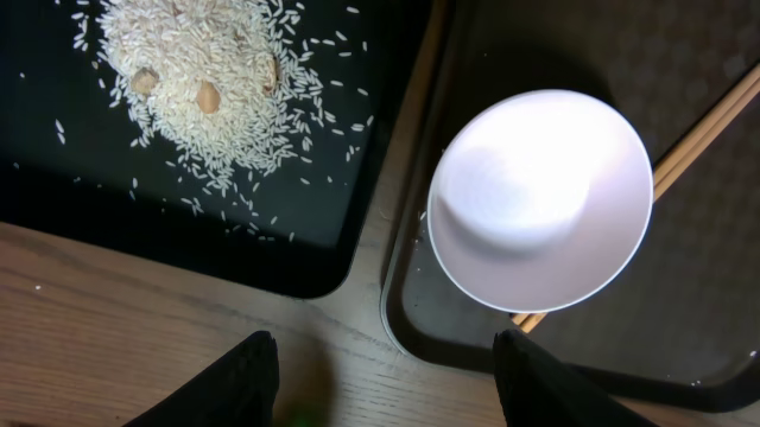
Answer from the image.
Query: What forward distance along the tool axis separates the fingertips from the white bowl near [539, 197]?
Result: About 5.9 in.
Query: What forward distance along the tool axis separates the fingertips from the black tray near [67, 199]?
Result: About 5.7 in.
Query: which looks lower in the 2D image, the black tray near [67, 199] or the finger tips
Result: The finger tips.
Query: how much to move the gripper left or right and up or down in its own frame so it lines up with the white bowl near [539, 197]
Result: 3.9 in right, then 0.9 in down.
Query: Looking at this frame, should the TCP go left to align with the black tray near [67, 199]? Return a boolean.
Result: True
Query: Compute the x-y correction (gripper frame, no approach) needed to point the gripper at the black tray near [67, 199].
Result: 7.7 in left, then 0.9 in down.
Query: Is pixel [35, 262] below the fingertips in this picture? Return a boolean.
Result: False.
